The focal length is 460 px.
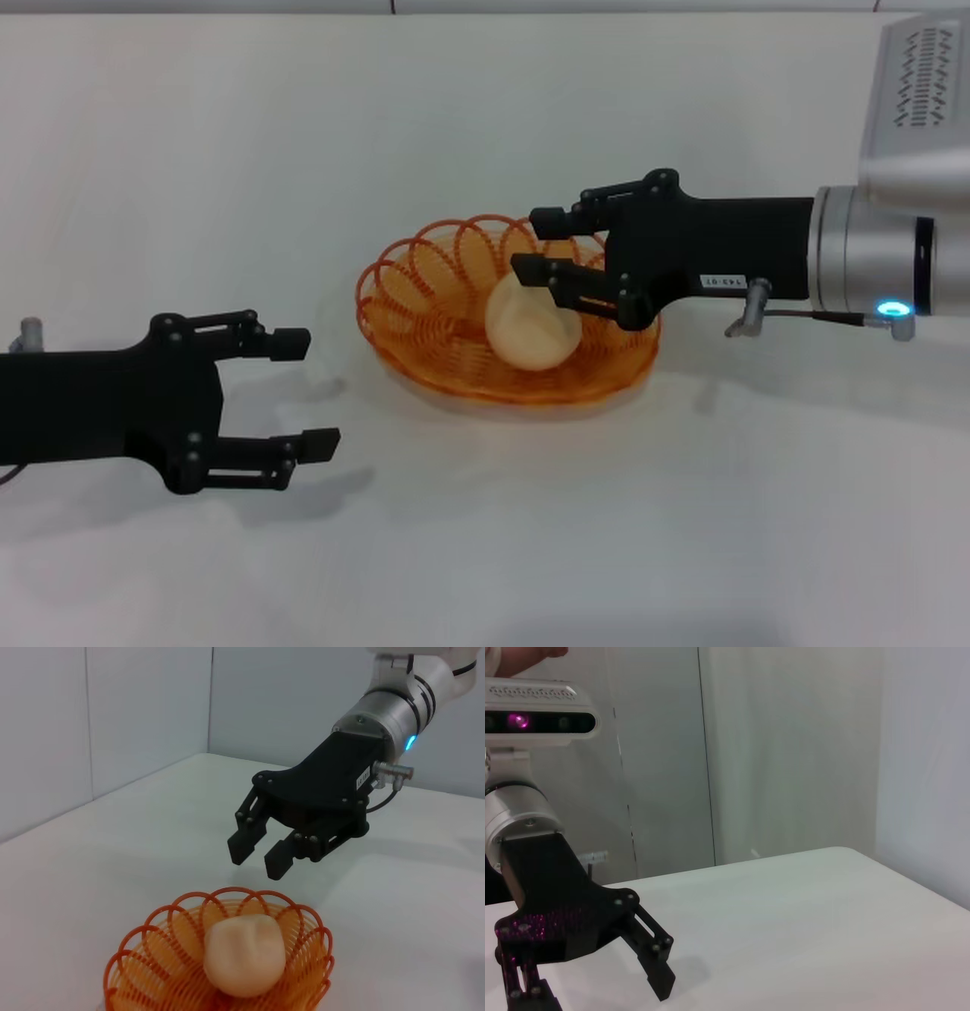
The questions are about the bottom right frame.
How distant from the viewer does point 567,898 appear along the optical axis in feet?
0.97

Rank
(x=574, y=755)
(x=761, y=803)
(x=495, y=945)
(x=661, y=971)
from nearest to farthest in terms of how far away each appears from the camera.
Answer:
1. (x=661, y=971)
2. (x=495, y=945)
3. (x=761, y=803)
4. (x=574, y=755)

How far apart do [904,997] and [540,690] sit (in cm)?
38.5

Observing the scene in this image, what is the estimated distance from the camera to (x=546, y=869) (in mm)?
313

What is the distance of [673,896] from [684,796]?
4.263ft

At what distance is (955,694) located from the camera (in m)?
0.56

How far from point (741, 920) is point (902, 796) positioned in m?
0.31

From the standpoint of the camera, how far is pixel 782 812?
1299 millimetres

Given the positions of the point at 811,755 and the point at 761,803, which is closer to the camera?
the point at 811,755

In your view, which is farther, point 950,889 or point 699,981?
point 950,889

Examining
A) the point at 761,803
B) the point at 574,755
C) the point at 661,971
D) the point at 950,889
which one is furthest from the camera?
the point at 574,755

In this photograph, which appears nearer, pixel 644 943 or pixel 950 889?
pixel 644 943

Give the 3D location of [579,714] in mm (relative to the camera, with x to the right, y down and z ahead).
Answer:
(-109, -83, 330)

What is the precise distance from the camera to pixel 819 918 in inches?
21.49

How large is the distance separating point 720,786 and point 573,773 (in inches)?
21.77

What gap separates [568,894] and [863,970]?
291 mm

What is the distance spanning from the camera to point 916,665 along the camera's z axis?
61.5 cm

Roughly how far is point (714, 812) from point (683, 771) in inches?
8.17

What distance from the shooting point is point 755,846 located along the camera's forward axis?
5.043 ft

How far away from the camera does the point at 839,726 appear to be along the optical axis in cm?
98.0

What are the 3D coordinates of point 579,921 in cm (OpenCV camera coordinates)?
(-9.4, 5.6, 28.6)

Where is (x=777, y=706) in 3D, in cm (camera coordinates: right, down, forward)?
(12.0, -33.0, 122.6)

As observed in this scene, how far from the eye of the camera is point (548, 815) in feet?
1.12
